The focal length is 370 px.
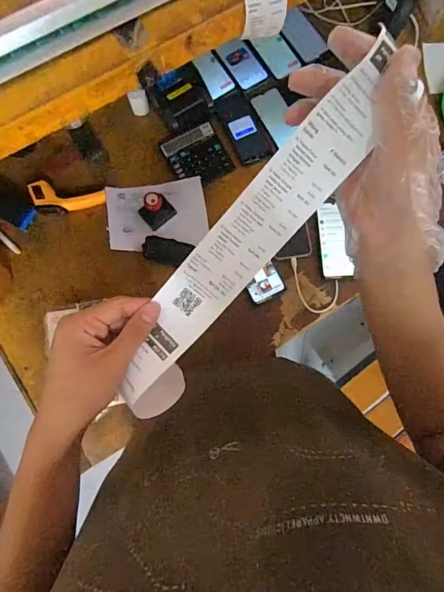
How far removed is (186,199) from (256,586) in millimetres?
665

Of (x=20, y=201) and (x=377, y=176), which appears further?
(x=20, y=201)

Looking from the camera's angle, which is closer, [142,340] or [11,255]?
[142,340]

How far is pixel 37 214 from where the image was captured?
78.7cm

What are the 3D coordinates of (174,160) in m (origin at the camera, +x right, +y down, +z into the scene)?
(-0.101, -0.293, 0.806)

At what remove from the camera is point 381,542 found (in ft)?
1.218

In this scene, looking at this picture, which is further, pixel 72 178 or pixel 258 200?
pixel 72 178

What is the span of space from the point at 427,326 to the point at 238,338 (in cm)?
47.0

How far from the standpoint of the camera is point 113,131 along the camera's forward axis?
0.840 m

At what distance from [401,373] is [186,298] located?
9.43 inches

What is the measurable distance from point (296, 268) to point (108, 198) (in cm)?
42.1

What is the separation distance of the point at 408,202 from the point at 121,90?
0.358m

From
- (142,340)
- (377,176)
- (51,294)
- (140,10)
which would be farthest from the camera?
(51,294)

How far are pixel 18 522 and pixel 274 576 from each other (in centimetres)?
25.7

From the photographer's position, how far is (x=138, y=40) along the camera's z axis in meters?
0.422

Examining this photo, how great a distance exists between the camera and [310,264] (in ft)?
2.572

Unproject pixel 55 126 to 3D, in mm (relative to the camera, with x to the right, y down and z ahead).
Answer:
(-191, -197, 436)

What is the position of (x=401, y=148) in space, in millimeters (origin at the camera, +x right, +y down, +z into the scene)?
(132, -108, 266)

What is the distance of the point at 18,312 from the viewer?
2.511 ft

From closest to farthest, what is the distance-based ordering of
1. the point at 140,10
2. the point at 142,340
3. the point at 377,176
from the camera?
1. the point at 377,176
2. the point at 142,340
3. the point at 140,10

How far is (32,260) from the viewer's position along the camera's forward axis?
0.790 m

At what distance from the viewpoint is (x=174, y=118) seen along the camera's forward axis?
799 mm

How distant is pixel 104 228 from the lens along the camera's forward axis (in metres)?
0.785
